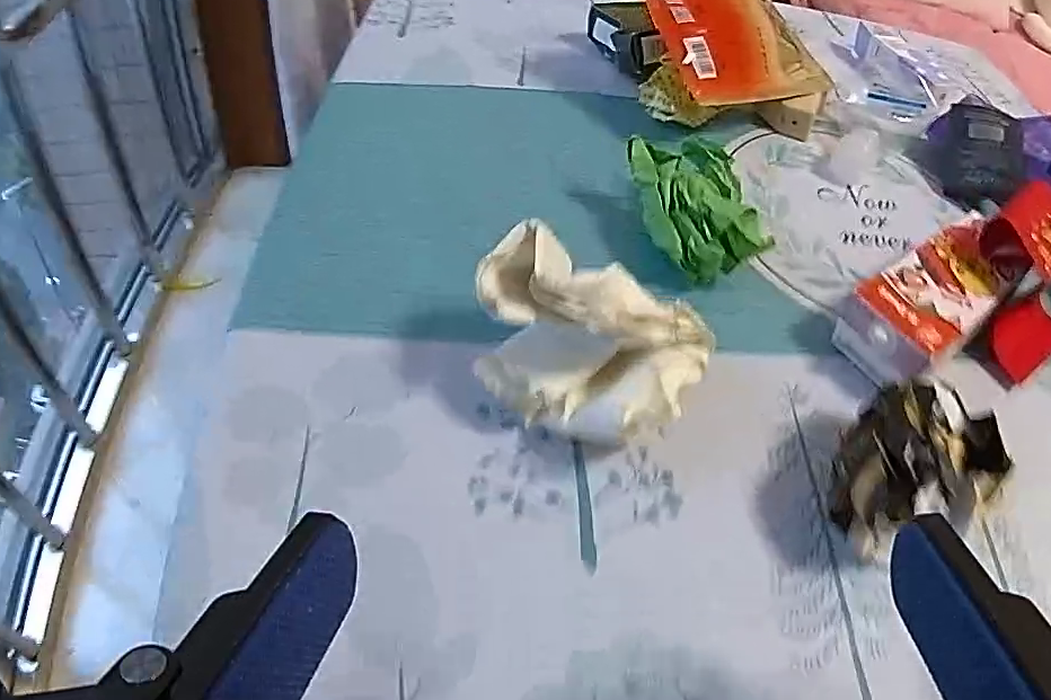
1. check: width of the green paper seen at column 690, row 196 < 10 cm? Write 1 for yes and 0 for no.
1
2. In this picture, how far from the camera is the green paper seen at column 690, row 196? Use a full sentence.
Seen from the camera, the green paper seen at column 690, row 196 lies at a depth of 0.340 m.
